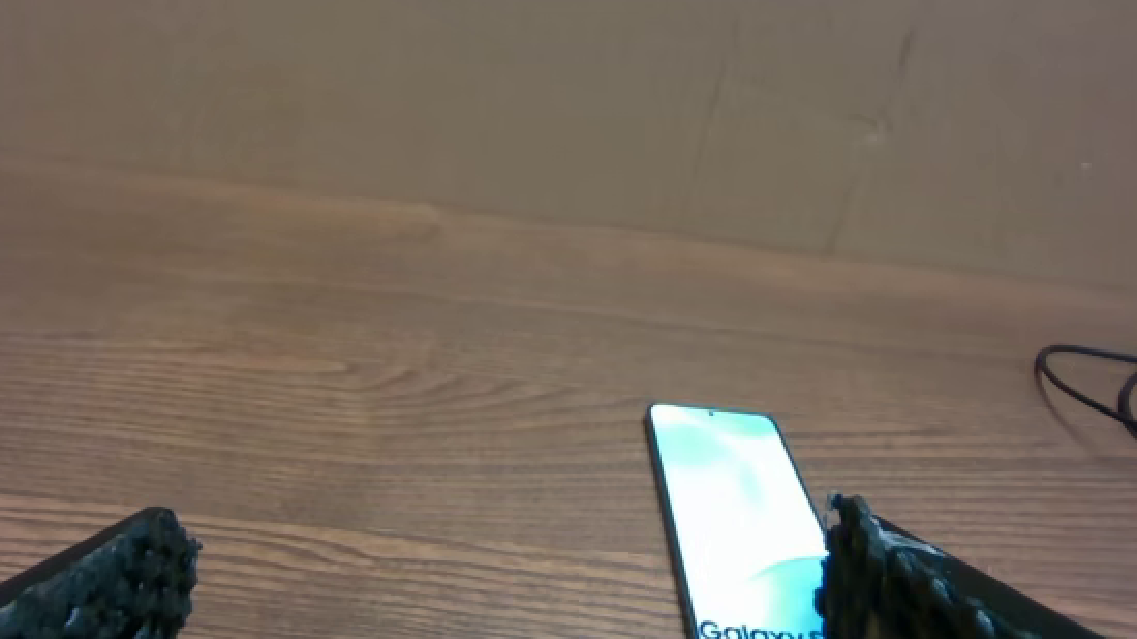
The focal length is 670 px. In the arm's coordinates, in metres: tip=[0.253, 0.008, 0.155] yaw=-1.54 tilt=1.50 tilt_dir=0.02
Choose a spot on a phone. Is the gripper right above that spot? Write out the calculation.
Phone: at (741, 518)
Spot straight below the gripper: below the picture
Error right in the picture ≈ 0.134 m
Error up in the picture ≈ 0.162 m
Picture right, in the arm's axes = (cos(yaw), sin(yaw)) = (cos(-1.54), sin(-1.54)) = (0.031, -1.000)
Picture up, in the arm's axes = (-sin(yaw), cos(yaw)) = (1.000, 0.031)
Move = error right × picture right + error up × picture up = 0.134 × (0.031, -1.000) + 0.162 × (1.000, 0.031) = (0.166, -0.129) m
New position = tip + move = (0.253, 0.008) + (0.166, -0.129) = (0.419, -0.121) m
Distance to move = √(0.166² + (-0.129)²) = 0.210 m
Lined up (within 0.02 m)? 0.210 ≥ 0.02, so no
